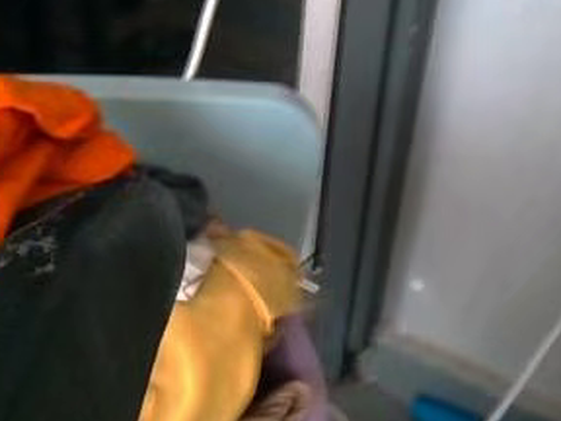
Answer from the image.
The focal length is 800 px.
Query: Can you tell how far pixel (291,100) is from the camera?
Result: 50.1 centimetres
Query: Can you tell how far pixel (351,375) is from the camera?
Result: 112.6 centimetres
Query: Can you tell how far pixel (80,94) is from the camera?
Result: 37.8 centimetres
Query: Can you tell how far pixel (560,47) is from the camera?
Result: 76.3 centimetres
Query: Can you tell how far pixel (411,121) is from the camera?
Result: 87.6 centimetres
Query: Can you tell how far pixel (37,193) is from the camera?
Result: 36.3 centimetres
